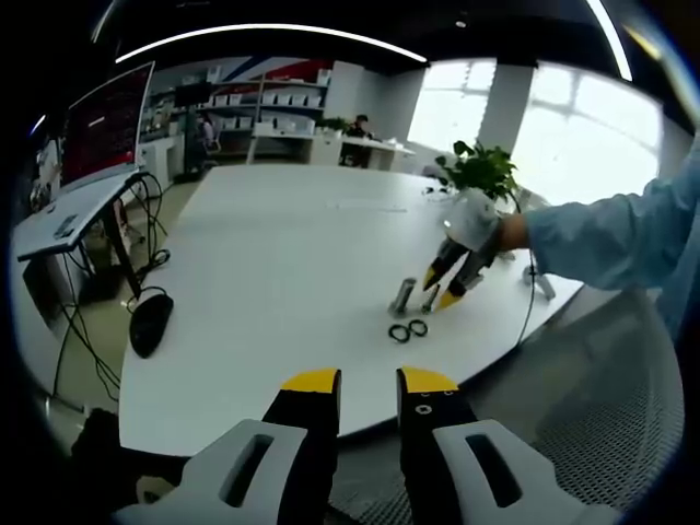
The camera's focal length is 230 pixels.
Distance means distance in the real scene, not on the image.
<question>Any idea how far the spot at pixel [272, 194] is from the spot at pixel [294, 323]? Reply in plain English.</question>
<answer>From the spot at pixel [272, 194] to the spot at pixel [294, 323] it is 54.6 cm.</answer>
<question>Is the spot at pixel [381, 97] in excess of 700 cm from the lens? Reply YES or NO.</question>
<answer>NO</answer>
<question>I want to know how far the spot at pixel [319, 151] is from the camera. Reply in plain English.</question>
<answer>The camera is separated from the spot at pixel [319, 151] by 273.3 cm.</answer>
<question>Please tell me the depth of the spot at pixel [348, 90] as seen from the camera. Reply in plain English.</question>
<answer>The spot at pixel [348, 90] sits 425.0 cm from the camera.</answer>
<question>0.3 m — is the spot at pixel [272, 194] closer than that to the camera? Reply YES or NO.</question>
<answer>NO</answer>
